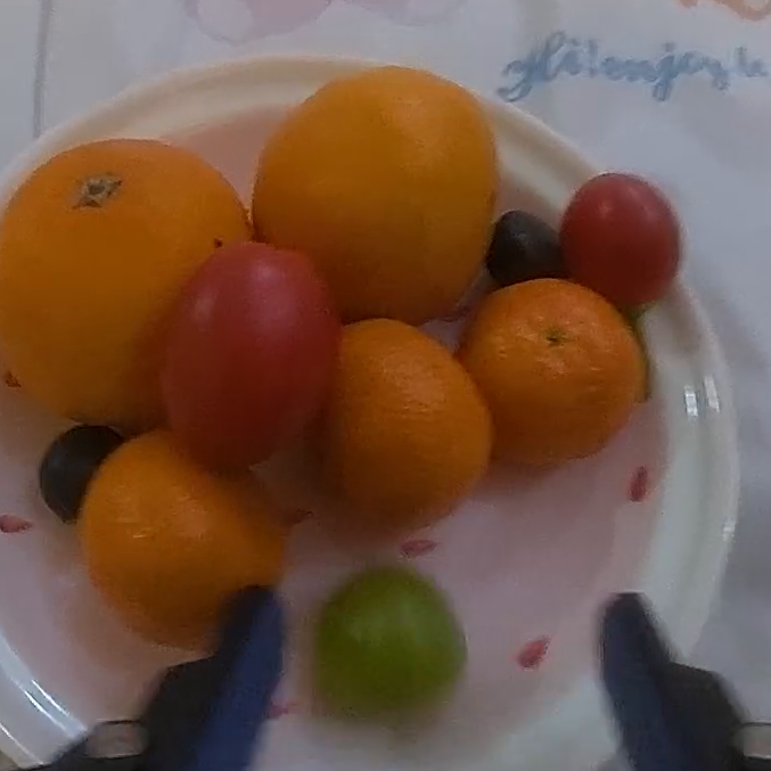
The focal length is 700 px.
1. If the small red fruit located at column 620, row 232 is nudged a bit to the left in the camera view, does the horizontal gap between it and the green fruit located at column 386, row 639 shrink?
yes
2. On a mirror-reversed display of this view, which side of the green fruit located at column 386, row 639 would the small red fruit located at column 620, row 232 show up on, right or left?
left
